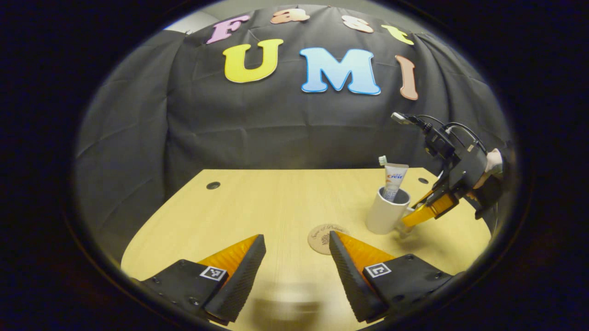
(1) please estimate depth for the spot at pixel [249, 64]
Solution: ~57.6 cm
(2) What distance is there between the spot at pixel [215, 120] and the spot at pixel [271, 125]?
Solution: ~34.0 cm
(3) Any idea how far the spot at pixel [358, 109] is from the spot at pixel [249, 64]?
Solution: ~64.6 cm
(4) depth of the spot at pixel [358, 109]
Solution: ~62.9 cm
